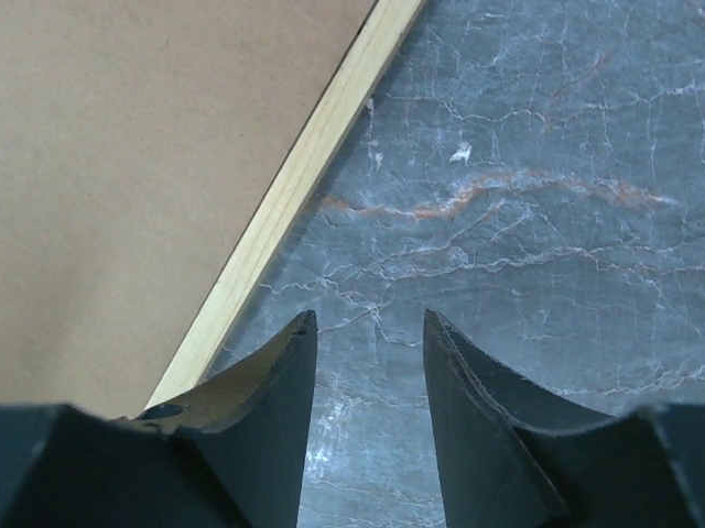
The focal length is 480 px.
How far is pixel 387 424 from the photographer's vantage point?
0.23 meters

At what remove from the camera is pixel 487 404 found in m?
0.07

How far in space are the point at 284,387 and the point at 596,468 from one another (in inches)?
2.49

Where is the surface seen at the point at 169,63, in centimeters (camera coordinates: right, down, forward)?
(-8.2, -9.0, 21.6)

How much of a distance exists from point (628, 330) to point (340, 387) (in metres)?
0.14

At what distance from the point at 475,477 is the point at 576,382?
18.1 cm

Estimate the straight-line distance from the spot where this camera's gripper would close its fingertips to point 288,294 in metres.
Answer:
0.09

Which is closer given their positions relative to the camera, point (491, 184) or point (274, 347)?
point (274, 347)

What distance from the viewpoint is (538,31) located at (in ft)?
0.68

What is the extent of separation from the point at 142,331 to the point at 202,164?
0.09m

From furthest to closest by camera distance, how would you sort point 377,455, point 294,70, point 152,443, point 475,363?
point 377,455 → point 294,70 → point 475,363 → point 152,443

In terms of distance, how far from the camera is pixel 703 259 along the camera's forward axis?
0.21 metres

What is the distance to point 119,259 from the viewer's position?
0.766ft

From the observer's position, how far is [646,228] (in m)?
0.21

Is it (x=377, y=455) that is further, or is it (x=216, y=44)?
(x=377, y=455)

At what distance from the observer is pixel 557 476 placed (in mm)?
46

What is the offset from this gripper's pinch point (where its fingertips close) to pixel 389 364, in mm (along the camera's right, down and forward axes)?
(13, 31, 82)

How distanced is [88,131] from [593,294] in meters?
0.25

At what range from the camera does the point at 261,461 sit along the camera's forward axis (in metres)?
0.07

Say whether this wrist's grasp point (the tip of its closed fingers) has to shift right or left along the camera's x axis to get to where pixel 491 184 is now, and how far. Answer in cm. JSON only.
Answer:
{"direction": "right", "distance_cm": 5.9}

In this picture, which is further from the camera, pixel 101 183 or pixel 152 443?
pixel 101 183

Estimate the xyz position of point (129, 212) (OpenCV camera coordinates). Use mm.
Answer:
(-106, -24, 230)

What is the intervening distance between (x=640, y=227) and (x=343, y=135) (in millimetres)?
144

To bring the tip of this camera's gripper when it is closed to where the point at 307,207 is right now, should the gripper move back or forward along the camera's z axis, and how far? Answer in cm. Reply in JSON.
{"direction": "forward", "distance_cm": 7.5}

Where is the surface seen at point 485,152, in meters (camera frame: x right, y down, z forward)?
(0.061, -0.051, 0.216)

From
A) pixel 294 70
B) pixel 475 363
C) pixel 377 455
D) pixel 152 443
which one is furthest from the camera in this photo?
pixel 377 455

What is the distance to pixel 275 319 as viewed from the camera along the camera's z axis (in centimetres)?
23.3
